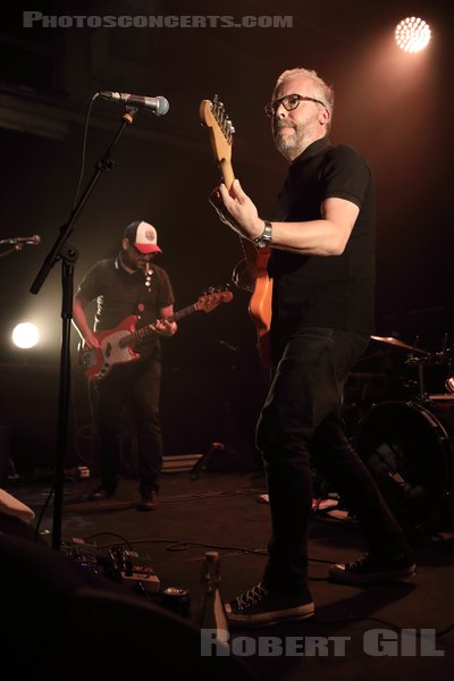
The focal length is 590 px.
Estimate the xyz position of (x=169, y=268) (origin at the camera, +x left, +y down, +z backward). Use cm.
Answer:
(77, -97, -789)

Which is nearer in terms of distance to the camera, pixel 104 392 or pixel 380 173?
pixel 104 392

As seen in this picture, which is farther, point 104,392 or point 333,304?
point 104,392

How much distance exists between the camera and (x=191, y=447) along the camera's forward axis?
23.6 ft

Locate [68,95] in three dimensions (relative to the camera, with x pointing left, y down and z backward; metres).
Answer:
(1.75, -2.70, -6.49)

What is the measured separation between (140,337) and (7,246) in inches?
112

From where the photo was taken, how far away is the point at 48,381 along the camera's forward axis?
633 centimetres

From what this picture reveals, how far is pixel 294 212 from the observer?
8.14 ft

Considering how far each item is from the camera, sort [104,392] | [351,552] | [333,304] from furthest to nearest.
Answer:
1. [104,392]
2. [351,552]
3. [333,304]

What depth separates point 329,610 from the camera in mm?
2262

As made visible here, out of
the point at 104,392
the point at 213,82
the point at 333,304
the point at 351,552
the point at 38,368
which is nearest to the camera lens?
the point at 333,304

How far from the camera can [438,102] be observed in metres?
6.52

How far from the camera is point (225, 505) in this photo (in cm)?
470

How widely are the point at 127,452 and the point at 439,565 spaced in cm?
412

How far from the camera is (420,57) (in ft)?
20.6

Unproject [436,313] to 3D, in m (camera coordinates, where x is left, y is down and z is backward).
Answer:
(-2.38, -0.30, -6.68)

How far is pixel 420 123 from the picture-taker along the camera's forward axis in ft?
22.4

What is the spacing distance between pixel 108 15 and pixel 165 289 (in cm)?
360

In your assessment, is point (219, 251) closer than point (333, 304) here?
No

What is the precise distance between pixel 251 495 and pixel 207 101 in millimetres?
3618

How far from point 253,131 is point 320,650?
23.7ft

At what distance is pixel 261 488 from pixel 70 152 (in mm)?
4456

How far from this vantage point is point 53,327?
7004mm
